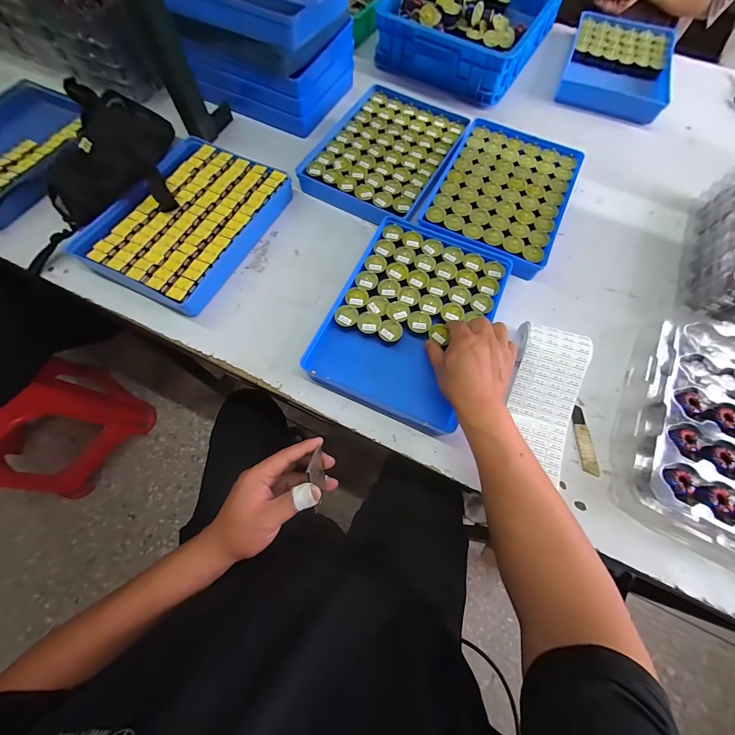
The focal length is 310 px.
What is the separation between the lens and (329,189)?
582 mm

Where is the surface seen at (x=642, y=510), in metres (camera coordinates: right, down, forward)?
(0.355, 0.185, 0.406)

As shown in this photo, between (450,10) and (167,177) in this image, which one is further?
(450,10)

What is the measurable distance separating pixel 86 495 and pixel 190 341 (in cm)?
112.0

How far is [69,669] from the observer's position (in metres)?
0.278

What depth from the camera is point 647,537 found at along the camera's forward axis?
0.397m

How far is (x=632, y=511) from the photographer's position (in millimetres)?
408

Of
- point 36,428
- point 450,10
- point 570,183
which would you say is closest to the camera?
point 570,183

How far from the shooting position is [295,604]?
297mm

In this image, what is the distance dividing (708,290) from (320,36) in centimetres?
80.2

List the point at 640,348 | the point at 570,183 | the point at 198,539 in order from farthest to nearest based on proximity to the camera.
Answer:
1. the point at 570,183
2. the point at 640,348
3. the point at 198,539

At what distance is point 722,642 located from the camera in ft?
3.121

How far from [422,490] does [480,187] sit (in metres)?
0.575

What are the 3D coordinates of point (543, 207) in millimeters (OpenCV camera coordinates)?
(321, -292, 575)

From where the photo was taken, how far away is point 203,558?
32.2 cm

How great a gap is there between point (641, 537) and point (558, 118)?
33.46 inches

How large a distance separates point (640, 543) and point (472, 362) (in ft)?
1.038

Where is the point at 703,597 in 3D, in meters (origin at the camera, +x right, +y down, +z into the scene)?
(0.408, 0.279, 0.382)

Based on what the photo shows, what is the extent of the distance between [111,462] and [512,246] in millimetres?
1445

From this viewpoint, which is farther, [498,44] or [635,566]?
[498,44]

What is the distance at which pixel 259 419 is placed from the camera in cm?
73.2

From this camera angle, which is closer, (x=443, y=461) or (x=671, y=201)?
(x=443, y=461)

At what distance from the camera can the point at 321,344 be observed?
468mm
